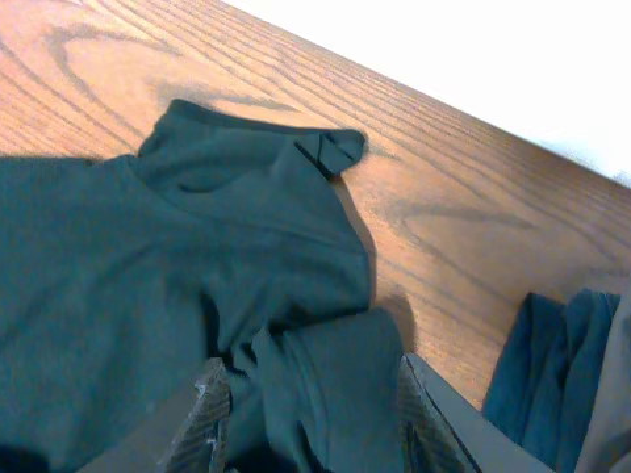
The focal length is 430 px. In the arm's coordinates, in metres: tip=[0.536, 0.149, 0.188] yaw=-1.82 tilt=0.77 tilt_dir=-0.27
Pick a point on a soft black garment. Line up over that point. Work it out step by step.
Soft black garment: pixel (93, 273)
Going straight down, the gripper lands at: (304, 387)
Offset right in the image ≈ -0.147 m
Offset up in the image ≈ 0.073 m
Image right, in the arm's axes = (cos(yaw), sin(yaw)) = (cos(-1.82), sin(-1.82)) = (-0.247, -0.969)
Image up, in the arm's axes = (-sin(yaw), cos(yaw)) = (0.969, -0.247)
Move = offset right * image right + offset up * image up = -0.147 * (-0.247, -0.969) + 0.073 * (0.969, -0.247) = (0.107, 0.124) m
New position = tip + move = (0.536, 0.149) + (0.107, 0.124) = (0.643, 0.273) m
Length of the move = sqrt(0.107^2 + 0.124^2) = 0.164 m
Lined up before the move (within 0.02 m)? 0.164 >= 0.02, so no
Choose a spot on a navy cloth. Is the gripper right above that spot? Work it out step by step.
Navy cloth: pixel (543, 386)
Going straight down, the gripper lands at: (304, 387)
Offset right in the image ≈ 0.139 m
Offset up in the image ≈ 0.001 m
Image right, in the arm's axes = (cos(yaw), sin(yaw)) = (cos(-1.82), sin(-1.82)) = (-0.247, -0.969)
Image up, in the arm's axes = (-sin(yaw), cos(yaw)) = (0.969, -0.247)
Move = offset right * image right + offset up * image up = 0.139 * (-0.247, -0.969) + 0.001 * (0.969, -0.247) = (-0.033, -0.135) m
New position = tip + move = (0.536, 0.149) + (-0.033, -0.135) = (0.503, 0.014) m
Length of the move = sqrt((-0.033)^2 + (-0.135)^2) = 0.139 m
Lined up (within 0.02 m)? 0.139 >= 0.02, so no
